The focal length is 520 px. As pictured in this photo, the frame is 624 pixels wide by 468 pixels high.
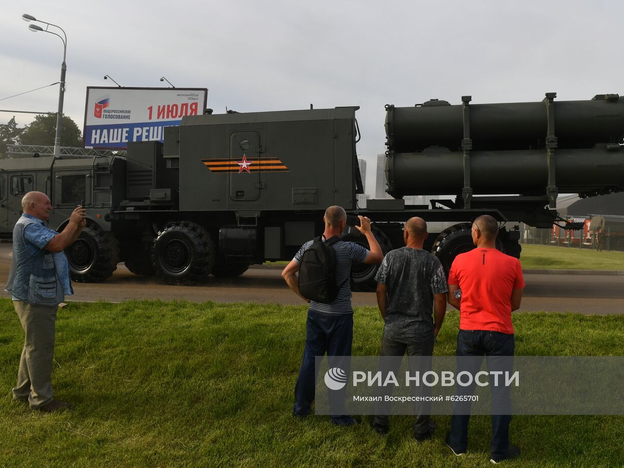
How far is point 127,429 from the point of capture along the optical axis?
4.13 metres

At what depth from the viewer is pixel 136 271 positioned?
44.6 feet

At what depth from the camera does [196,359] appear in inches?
212

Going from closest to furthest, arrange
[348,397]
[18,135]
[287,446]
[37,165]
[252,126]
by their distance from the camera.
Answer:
[287,446], [348,397], [252,126], [37,165], [18,135]

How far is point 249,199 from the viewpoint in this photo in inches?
429

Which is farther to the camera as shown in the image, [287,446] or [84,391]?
[84,391]

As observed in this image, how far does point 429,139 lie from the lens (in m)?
10.1

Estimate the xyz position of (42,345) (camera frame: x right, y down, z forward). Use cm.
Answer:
(-228, 94, 442)

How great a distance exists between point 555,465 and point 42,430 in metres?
3.80

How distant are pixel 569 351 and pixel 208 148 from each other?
26.3 ft

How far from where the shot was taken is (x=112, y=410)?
4475 mm

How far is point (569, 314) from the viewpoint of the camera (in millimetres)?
7288

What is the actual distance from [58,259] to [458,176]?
740 centimetres

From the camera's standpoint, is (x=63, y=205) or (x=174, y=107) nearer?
(x=63, y=205)

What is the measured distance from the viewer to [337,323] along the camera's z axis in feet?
13.1

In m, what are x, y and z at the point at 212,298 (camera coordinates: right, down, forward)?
(-1.86, 1.20, 9.78)

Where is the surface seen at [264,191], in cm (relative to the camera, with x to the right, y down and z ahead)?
(-98, -89, 1077)

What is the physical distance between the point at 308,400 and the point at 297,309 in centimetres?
343

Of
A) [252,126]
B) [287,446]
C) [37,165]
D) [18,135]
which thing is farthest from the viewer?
[18,135]

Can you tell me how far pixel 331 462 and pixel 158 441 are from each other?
4.34ft

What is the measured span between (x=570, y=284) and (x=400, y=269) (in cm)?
1020

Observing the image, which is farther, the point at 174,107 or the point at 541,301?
the point at 174,107

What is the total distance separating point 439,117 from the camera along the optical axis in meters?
9.88
